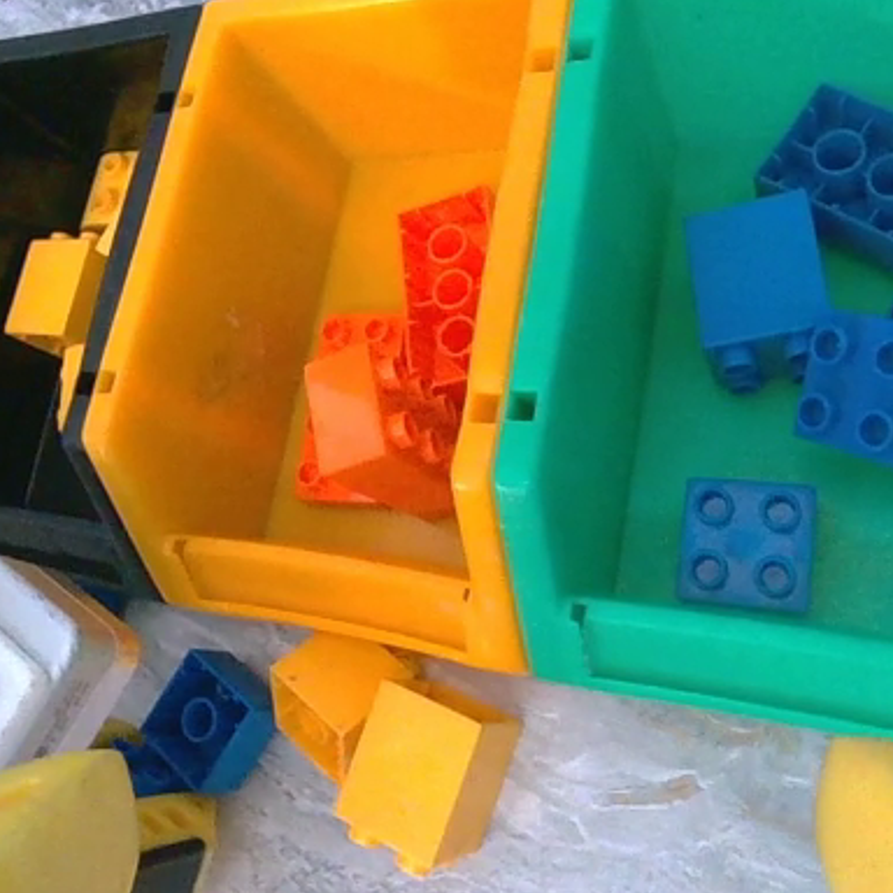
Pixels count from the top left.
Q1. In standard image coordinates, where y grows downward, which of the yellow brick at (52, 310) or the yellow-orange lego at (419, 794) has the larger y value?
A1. The yellow-orange lego

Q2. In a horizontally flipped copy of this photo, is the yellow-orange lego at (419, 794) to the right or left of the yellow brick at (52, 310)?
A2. Left

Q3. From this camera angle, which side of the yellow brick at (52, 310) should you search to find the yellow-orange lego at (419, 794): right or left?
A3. Right

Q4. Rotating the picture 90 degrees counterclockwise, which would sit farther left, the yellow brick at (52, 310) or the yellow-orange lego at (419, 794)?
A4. The yellow brick

